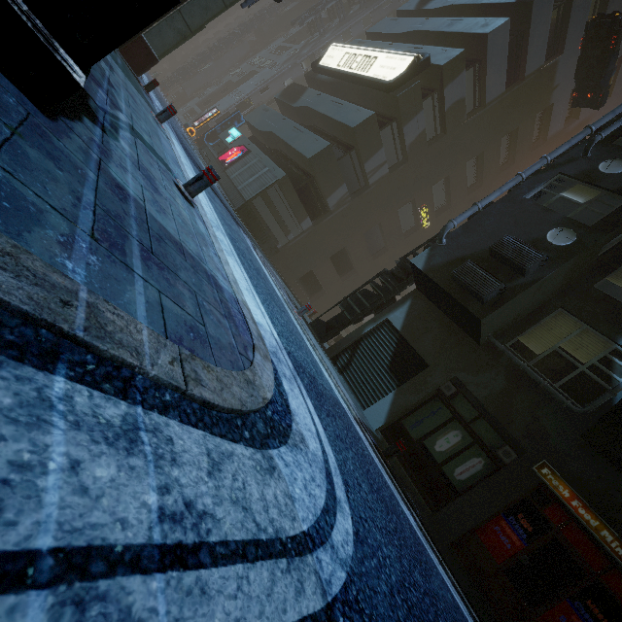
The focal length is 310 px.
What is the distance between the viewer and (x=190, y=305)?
210 cm

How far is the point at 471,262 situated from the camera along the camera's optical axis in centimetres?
873

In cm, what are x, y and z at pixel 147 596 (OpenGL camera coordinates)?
(-37, -65, -71)

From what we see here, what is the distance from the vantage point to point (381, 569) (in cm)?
227

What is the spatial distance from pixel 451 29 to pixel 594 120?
1570 centimetres

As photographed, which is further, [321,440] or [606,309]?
[606,309]

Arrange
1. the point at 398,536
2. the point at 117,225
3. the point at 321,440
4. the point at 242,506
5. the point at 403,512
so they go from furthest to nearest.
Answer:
the point at 403,512
the point at 398,536
the point at 321,440
the point at 117,225
the point at 242,506

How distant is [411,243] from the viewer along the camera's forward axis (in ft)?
83.5

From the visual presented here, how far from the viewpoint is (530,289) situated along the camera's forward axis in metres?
8.16

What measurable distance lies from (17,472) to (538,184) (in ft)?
41.7

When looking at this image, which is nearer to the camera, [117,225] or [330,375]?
[117,225]

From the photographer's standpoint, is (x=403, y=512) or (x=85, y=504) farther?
(x=403, y=512)

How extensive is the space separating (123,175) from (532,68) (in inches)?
1073

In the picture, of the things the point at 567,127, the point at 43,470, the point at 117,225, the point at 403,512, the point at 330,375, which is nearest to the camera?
the point at 43,470

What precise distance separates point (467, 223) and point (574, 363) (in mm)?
4975

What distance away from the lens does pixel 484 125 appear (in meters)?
21.0

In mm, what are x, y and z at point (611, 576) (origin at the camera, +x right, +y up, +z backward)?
(5882, -5198, -6082)

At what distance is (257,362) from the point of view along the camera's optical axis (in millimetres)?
2584

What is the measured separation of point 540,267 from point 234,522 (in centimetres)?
975

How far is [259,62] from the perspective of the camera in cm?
4331

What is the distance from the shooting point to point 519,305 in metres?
8.55

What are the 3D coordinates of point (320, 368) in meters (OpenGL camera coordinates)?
(0.20, -1.27, -6.83)

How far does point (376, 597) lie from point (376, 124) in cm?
2044
